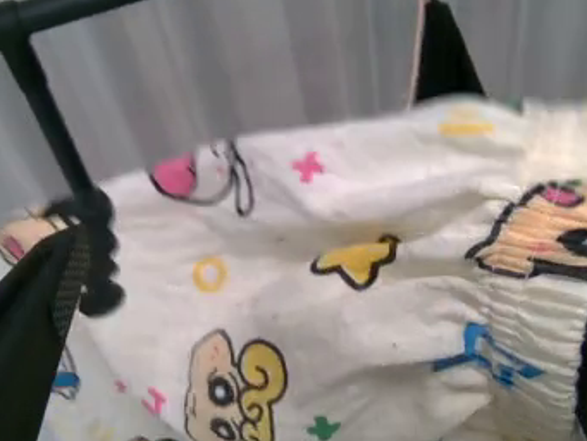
Query: 0.7 m — is the spot at pixel (388, 85) closer than that to the camera? Reply YES or NO.
Result: NO
Query: What depth does the camera see the spot at pixel (173, 80) at? No need to be exact.
Result: Maybe 1.1 m.
Query: Camera-to-spot at pixel (494, 7) range? No need to be exact.
Result: Its depth is about 1.2 m.
Query: Report the depth value at the spot at pixel (310, 93). No need to be exact.
Result: 1.3 m or so.
Query: how far is the spot at pixel (310, 93) from the spot at pixel (173, 80) in real life
No need to be exact.
Result: About 0.3 m, straight-line.
Query: Compute the norm of the vector from the spot at pixel (494, 7) to the spot at pixel (300, 118). No need to be exact.
Result: Somewhere around 0.5 m.
